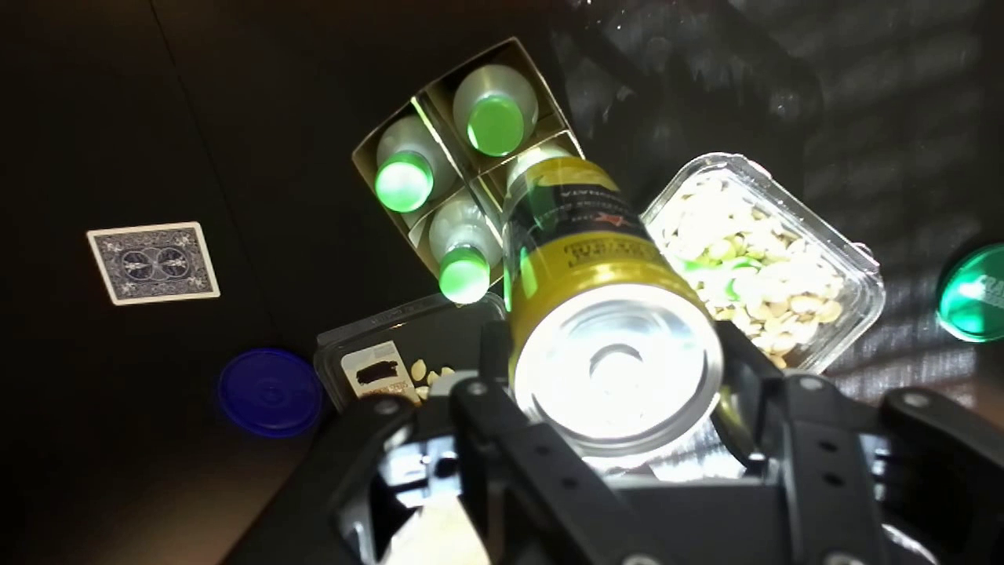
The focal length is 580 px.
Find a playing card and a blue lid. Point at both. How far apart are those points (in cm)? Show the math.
Playing card: at (154, 265), depth ≈ 46.8 cm
Blue lid: at (270, 389), depth ≈ 50.9 cm
Offset across the image ≈ 13.3 cm
Depth offset = 50.9 − 46.8 = 4.1 cm
Total distance = √(offset across the image² + depth offset²) = √(13.3² + 4.1²) = 13.9 cm
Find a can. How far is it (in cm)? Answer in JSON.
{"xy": [615, 363], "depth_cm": 15.5}
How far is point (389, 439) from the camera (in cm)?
10.6
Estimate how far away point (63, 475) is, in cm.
55.2
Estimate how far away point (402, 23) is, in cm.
40.0
